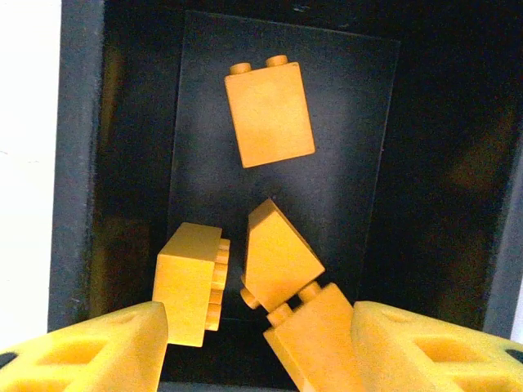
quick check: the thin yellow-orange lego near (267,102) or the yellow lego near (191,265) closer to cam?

The yellow lego

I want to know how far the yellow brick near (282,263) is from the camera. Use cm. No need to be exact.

13 cm

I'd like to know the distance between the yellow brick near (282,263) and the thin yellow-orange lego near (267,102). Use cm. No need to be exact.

7 cm

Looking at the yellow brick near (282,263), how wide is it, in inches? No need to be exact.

1 in

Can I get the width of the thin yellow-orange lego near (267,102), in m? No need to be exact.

0.03 m

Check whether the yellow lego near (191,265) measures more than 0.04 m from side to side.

Nope

